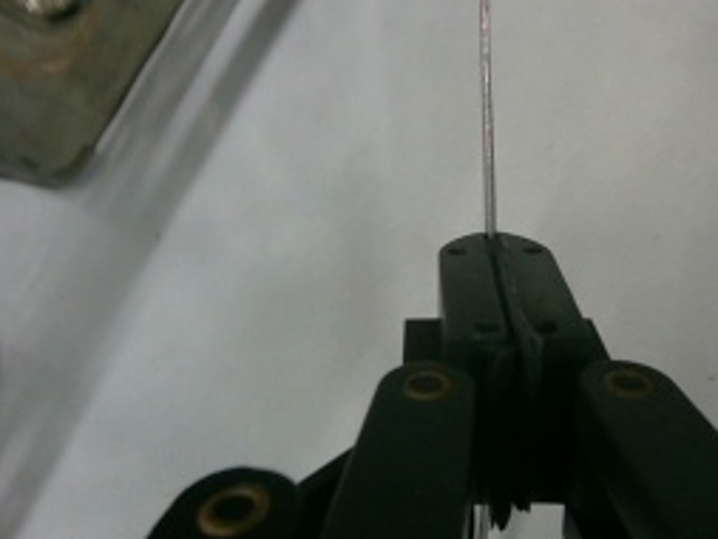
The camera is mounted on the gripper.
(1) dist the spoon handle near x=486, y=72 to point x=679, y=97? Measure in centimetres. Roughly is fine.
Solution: Close to 5 cm.
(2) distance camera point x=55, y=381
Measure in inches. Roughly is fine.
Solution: Looks like 6 in.
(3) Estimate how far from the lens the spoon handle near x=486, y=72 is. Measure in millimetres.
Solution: 144 mm.
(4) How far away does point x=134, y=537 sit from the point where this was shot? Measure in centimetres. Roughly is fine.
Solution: Around 16 cm.
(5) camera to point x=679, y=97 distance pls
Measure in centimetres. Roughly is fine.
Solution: 14 cm, roughly.
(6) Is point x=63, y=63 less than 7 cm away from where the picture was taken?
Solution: nope
